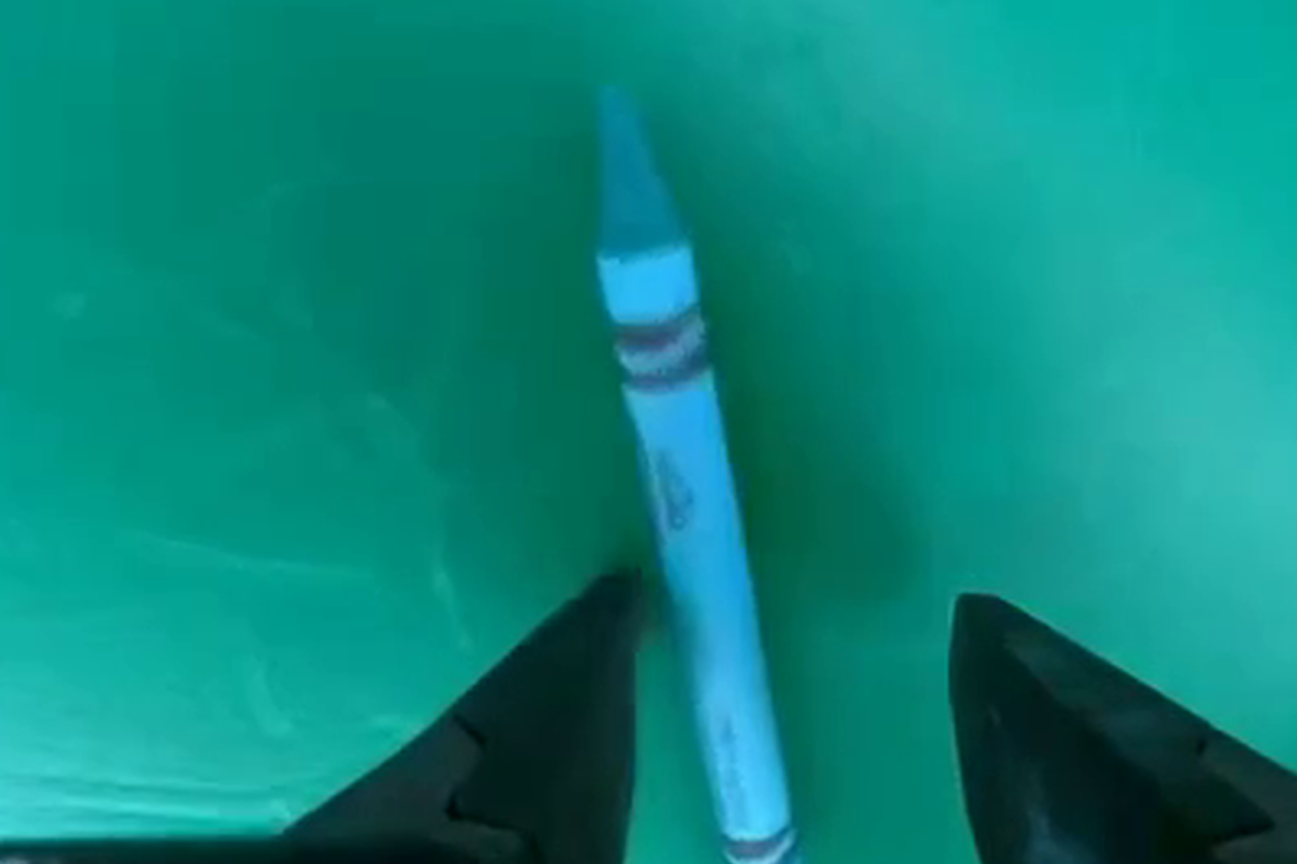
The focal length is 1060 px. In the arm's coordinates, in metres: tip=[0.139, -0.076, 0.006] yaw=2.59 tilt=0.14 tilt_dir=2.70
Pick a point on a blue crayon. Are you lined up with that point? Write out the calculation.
Blue crayon: at (689, 506)
Going straight down, the gripper lands at: (769, 575)
Gap right in the picture: about -0.011 m
Gap up in the picture: about 0.013 m
Picture right, in the arm's axes = (cos(yaw), sin(yaw)) = (cos(2.59), sin(2.59)) = (-0.852, 0.524)
Picture up, in the arm's axes = (-sin(yaw), cos(yaw)) = (-0.524, -0.852)
Move = gap right * picture right + gap up * picture up = -0.011 * (-0.852, 0.524) + 0.013 * (-0.524, -0.852) = (0.003, -0.017) m
New position = tip + move = (0.139, -0.076) + (0.003, -0.017) = (0.142, -0.093) m
Distance to move = sqrt(0.003^2 + (-0.017)^2) = 0.017 m
Lined up (within 0.02 m)? 0.017 < 0.02, so yes
